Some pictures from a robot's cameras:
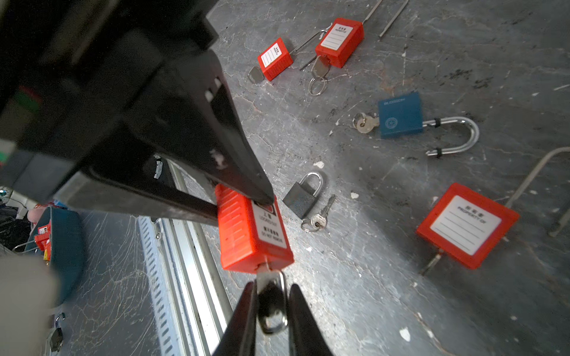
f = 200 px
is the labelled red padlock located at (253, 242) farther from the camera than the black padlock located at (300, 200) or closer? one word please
Closer.
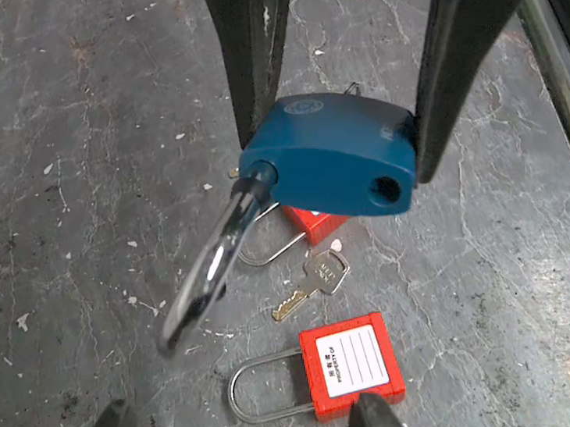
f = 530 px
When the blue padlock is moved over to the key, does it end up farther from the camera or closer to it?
Farther.
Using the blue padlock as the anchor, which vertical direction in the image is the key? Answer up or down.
Down.
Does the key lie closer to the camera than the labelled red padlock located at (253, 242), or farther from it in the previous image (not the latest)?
Farther.
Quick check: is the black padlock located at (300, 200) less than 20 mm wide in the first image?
Nope.
